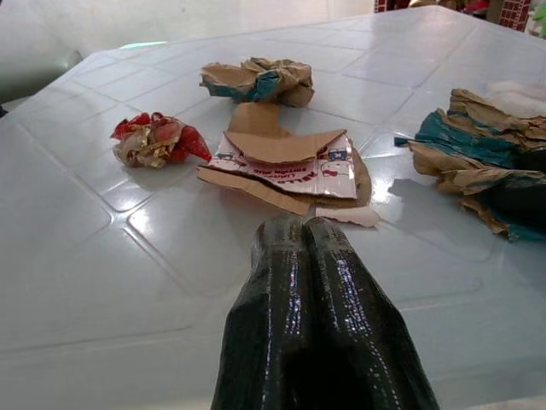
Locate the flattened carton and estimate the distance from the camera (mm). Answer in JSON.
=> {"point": [290, 166], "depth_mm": 263}
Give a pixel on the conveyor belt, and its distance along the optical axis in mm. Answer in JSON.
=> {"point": null, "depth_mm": null}
